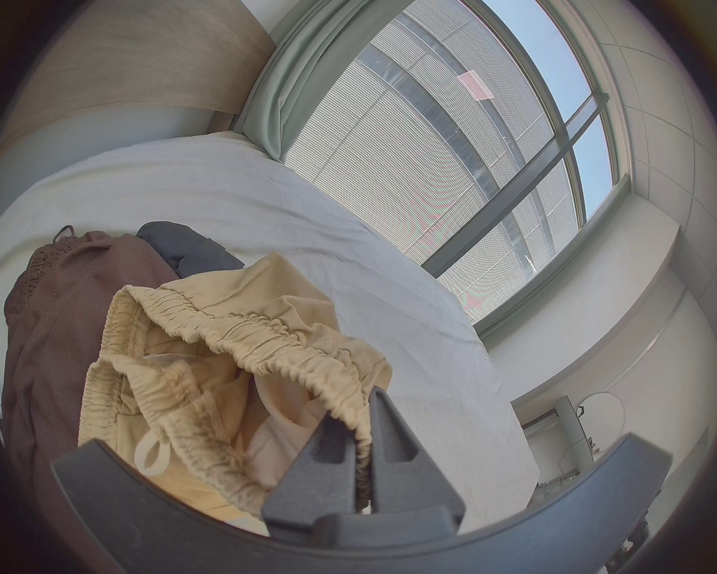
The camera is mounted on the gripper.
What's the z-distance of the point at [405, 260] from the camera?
44.6 in.
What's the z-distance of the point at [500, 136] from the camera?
35.7 in.
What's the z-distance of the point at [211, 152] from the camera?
17.2 in.
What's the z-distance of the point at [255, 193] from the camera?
18.6 in.
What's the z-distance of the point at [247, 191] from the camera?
17.5 in.
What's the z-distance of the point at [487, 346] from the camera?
69.8 in.
